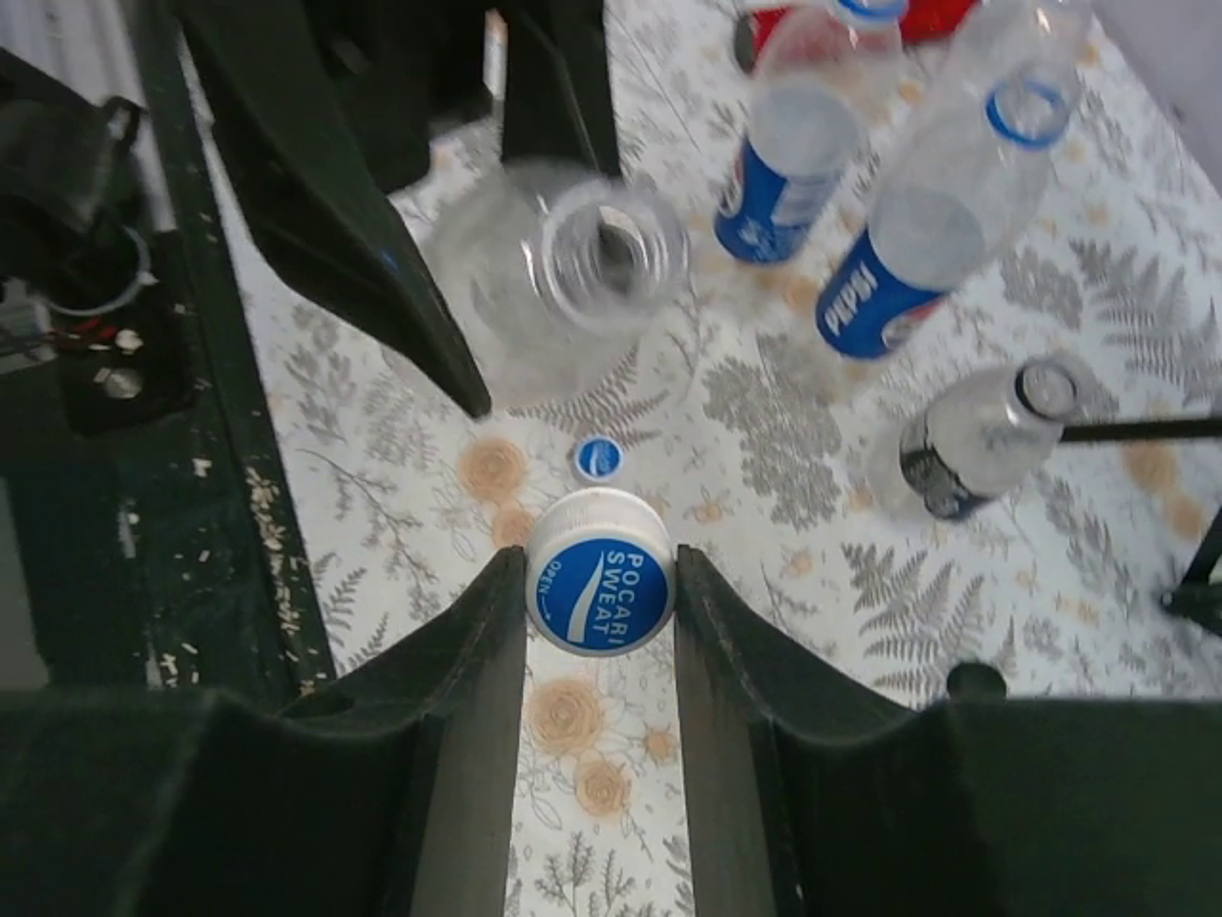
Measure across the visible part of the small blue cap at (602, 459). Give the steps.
Physical size ≈ 2.9 cm
Endpoints: (573, 459), (623, 459)
Size in pixels = 623 - 573 = 50 px
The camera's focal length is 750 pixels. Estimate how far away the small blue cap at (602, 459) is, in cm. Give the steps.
Distance = focal length × physical size / size in pixels = 750 × 2.9 / 50 = 43.5 cm
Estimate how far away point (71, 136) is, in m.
0.36
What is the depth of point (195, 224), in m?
0.48
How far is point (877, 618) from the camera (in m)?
0.44
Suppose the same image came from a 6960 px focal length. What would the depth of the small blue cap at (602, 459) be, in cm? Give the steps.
Distance = focal length × physical size / size in pixels = 6960 × 2.9 / 50 = 403.7 cm
